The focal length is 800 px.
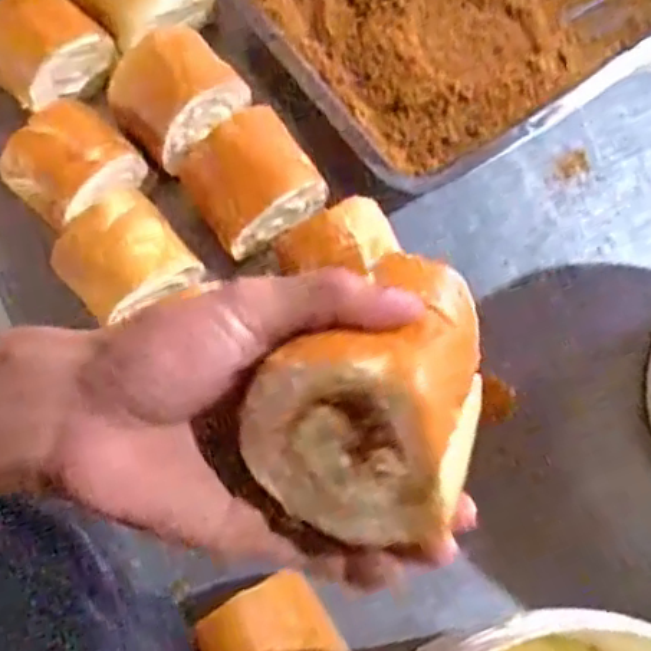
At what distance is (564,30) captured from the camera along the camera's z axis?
0.631m

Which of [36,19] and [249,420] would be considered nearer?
[249,420]

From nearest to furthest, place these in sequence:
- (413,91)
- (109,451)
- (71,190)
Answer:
(109,451), (71,190), (413,91)

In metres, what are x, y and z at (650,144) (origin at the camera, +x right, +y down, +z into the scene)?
(0.253, -0.141, 0.627)

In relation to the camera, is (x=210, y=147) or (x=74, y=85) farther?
(x=74, y=85)

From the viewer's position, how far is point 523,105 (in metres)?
0.595

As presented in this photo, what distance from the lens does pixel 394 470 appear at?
0.269m

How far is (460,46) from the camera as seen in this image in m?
0.617

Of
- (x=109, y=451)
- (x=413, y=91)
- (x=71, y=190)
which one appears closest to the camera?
(x=109, y=451)

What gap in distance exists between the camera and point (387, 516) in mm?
281

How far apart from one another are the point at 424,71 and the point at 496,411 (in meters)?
0.262

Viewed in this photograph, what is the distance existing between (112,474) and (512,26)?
1.667 feet

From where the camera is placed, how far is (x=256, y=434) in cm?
27.5

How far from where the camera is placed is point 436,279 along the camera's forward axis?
295mm

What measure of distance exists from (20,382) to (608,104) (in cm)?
52.4

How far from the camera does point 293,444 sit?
27.4 cm

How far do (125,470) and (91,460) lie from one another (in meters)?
0.012

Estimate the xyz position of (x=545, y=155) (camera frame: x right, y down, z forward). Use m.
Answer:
(0.170, -0.132, 0.620)

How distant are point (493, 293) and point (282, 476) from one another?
1.138 feet

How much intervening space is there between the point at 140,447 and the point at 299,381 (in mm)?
59

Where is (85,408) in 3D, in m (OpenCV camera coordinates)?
(-0.079, 0.027, 0.262)

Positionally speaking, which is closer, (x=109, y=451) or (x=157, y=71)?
(x=109, y=451)

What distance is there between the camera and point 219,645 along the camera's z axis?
44.4 cm
